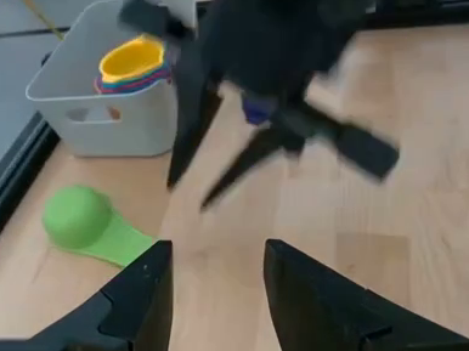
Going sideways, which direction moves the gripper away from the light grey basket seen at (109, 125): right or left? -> right
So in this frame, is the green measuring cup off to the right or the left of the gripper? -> left
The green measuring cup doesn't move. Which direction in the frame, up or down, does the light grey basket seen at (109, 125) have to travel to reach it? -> down
